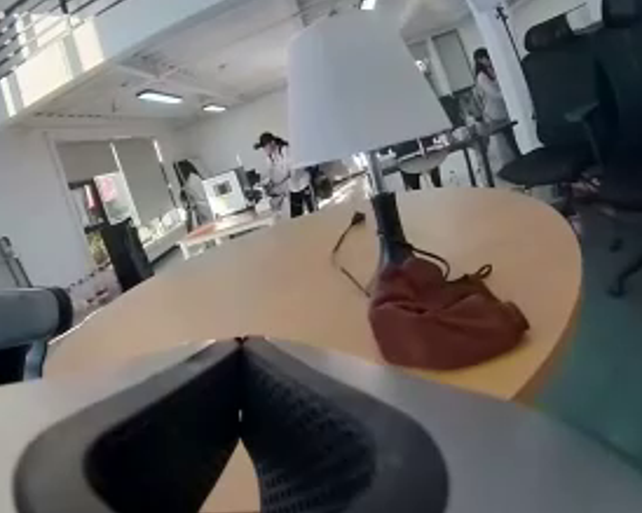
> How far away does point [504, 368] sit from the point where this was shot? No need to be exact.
Estimated at 0.30 m.
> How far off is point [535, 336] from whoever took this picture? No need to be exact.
The depth is 0.32 m.
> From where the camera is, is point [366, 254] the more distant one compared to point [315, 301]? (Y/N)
Y
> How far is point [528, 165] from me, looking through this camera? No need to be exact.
Point [528, 165] sits about 1.83 m away.
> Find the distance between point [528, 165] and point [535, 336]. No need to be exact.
Approximately 1.86 m.
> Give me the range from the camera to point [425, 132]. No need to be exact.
Estimated at 0.37 m.
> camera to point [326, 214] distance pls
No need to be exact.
Close to 1.08 m.
